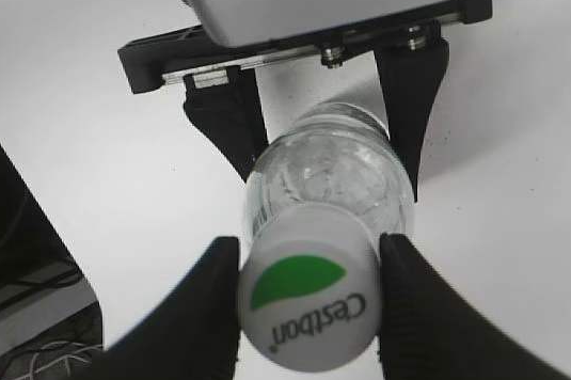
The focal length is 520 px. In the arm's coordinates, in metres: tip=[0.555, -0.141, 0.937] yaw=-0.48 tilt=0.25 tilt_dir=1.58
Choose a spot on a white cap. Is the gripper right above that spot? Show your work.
White cap: pixel (308, 301)
Spot straight below the gripper: (311, 278)
Error right in the image ≈ 0.001 m
Error up in the image ≈ 0.004 m
Image right, in the arm's axes = (cos(yaw), sin(yaw)) = (cos(-0.48), sin(-0.48)) = (0.887, -0.462)
Image up, in the arm's axes = (-sin(yaw), cos(yaw)) = (0.462, 0.887)
Move = error right × image right + error up × image up = 0.001 × (0.887, -0.462) + 0.004 × (0.462, 0.887) = (0.003, 0.003) m
Goal = tip + move = (0.555, -0.141) + (0.003, 0.003) = (0.558, -0.138) m
Distance to move = √(0.003² + 0.003²) = 0.004 m
Lined up (within 0.02 m)? 0.004 < 0.02, so yes
